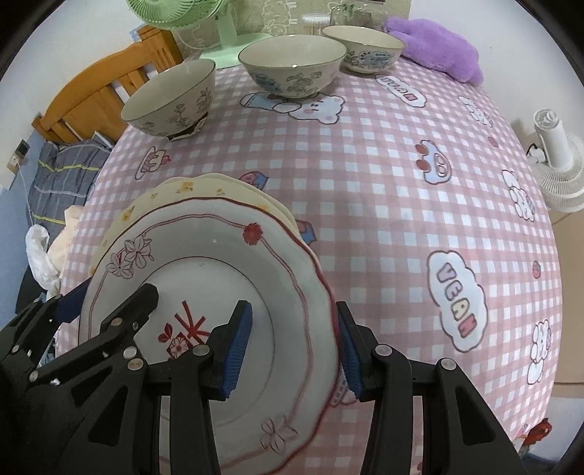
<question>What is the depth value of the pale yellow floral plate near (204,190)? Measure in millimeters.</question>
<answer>152</answer>
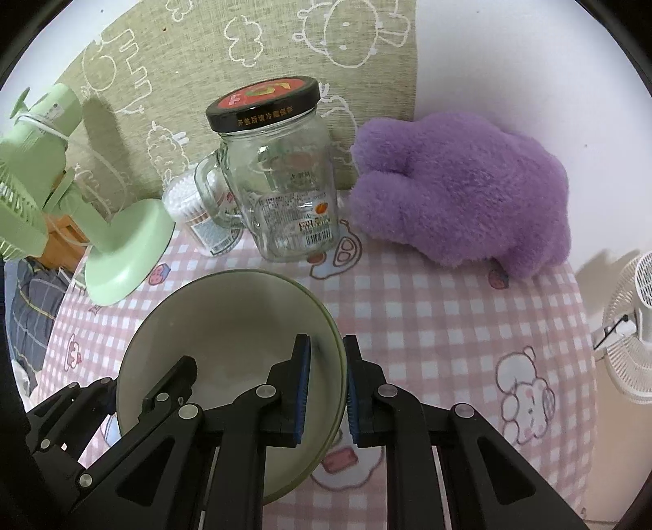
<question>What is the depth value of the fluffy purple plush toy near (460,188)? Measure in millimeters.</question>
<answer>155</answer>
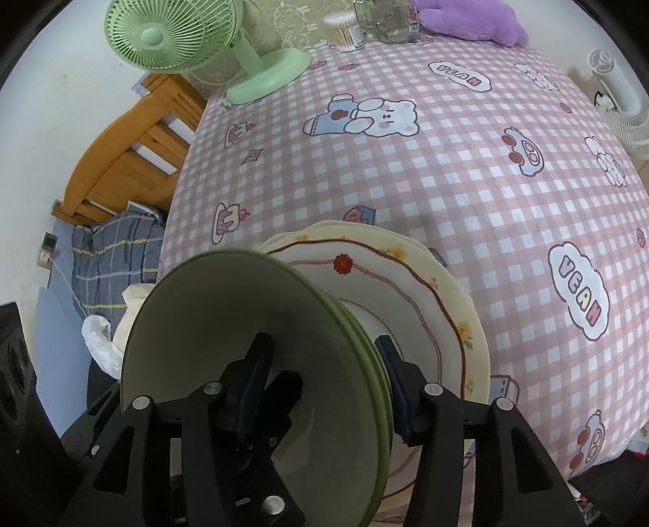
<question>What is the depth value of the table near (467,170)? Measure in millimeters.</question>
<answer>186</answer>
